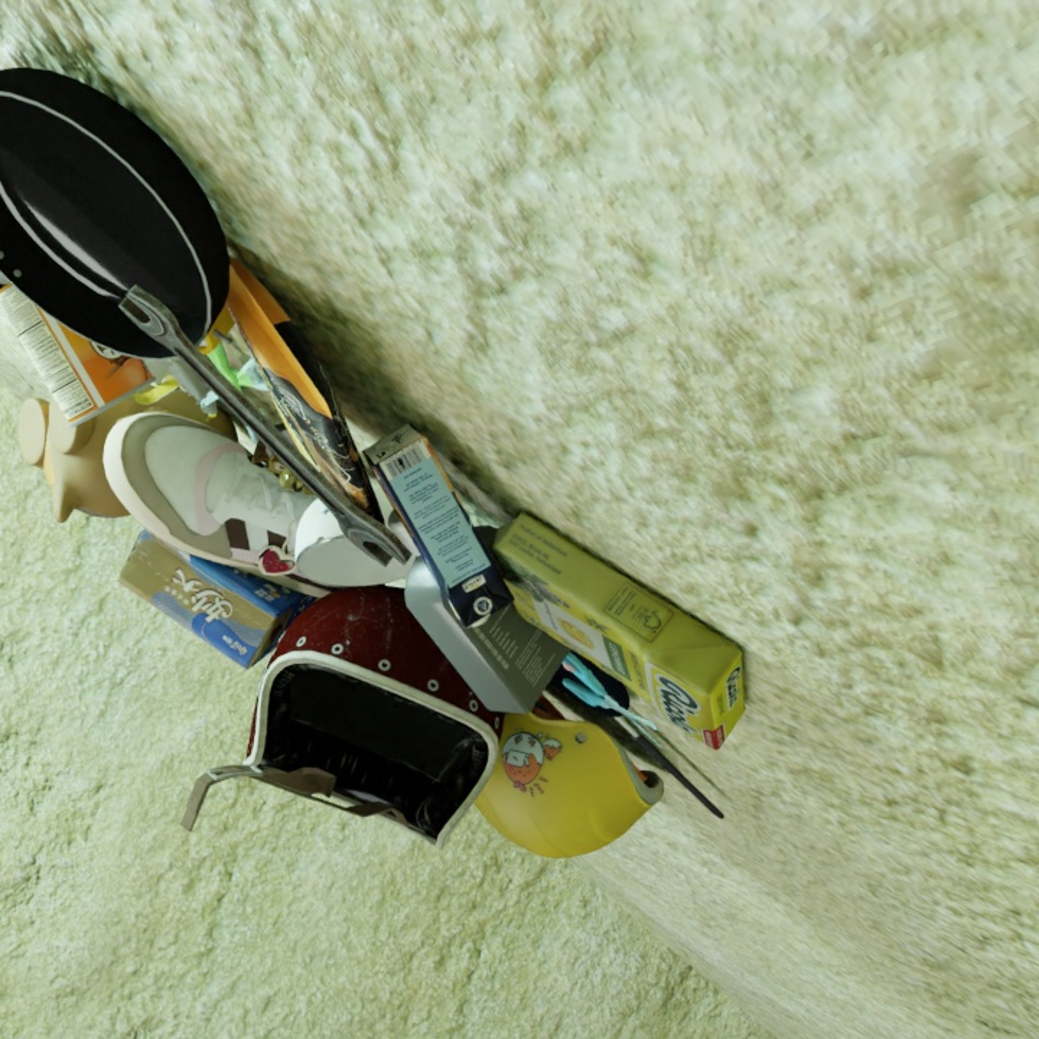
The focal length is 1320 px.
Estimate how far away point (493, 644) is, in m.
0.947
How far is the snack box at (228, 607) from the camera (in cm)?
129.6
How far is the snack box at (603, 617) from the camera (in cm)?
87.8
